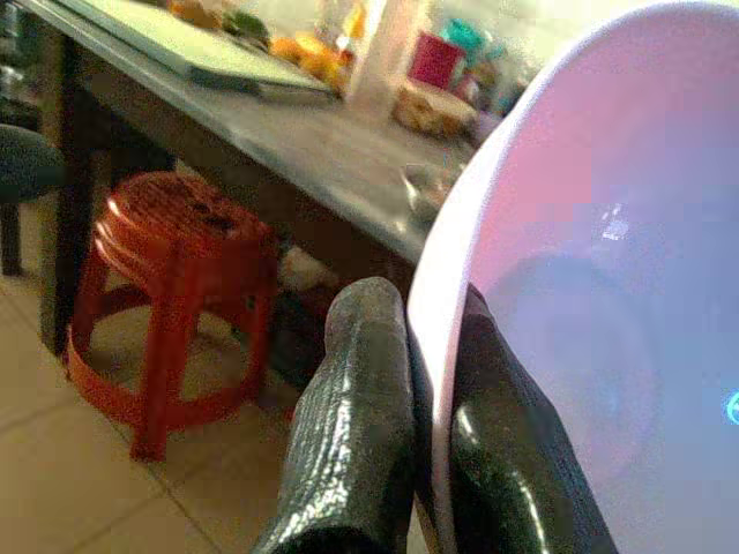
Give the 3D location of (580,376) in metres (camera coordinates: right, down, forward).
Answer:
(0.064, 0.034, 0.141)

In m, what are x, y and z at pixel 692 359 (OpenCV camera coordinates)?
(0.105, 0.030, 0.149)

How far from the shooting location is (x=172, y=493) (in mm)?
866

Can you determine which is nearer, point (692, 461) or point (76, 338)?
point (692, 461)

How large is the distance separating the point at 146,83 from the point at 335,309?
23.47 inches

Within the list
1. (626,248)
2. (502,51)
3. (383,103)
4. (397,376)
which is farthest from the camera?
(502,51)

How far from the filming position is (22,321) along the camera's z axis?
1.08 meters

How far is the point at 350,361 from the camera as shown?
0.06m

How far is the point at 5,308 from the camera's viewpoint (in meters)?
1.09

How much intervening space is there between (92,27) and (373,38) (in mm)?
406

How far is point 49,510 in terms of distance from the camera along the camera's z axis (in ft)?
2.60

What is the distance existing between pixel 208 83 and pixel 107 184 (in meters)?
0.39

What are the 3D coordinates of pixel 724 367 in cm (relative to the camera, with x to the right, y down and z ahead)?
(11.3, 3.2, 14.5)

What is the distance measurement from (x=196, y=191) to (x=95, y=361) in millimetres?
468

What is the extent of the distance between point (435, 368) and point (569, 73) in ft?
0.17

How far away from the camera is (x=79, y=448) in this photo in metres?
0.88

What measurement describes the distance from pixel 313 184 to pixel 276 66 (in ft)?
1.42

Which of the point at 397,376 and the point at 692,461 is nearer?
the point at 397,376

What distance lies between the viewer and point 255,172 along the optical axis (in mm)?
487

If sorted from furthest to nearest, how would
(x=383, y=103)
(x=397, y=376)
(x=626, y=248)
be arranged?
1. (x=383, y=103)
2. (x=626, y=248)
3. (x=397, y=376)

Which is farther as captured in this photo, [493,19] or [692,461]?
[493,19]

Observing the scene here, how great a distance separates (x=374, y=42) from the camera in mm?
727

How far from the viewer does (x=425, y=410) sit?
0.06m
